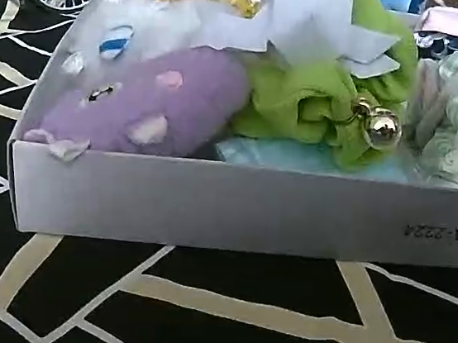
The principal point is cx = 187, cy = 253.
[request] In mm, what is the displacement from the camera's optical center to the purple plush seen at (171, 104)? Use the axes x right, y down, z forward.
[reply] (-2, -33, 195)
